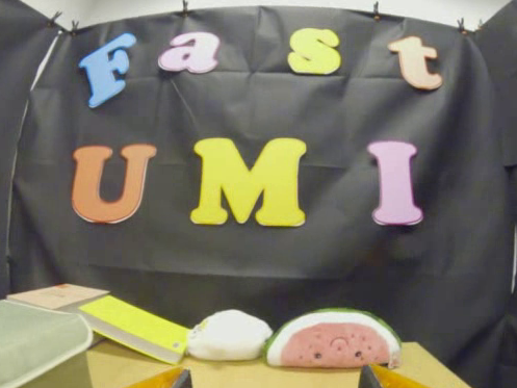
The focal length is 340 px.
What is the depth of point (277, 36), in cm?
101.1
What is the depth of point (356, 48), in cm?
100.1
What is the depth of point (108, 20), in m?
1.121
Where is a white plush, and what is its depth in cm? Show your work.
Pixel: (228, 335)
Opposite edges: (187, 335), (272, 335)
Size in pixels = 272 − 187 = 85 px
Actual size ≈ 18.0 cm
Depth = focal length × actual size ÷ size in pixels = 340 × 18.0 ÷ 85 = 72.0 cm
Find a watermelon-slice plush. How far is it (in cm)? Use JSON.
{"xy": [334, 341], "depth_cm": 64.8}
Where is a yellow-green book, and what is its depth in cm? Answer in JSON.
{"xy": [136, 327], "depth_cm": 66.2}
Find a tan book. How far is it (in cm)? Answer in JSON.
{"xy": [57, 296], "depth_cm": 67.4}
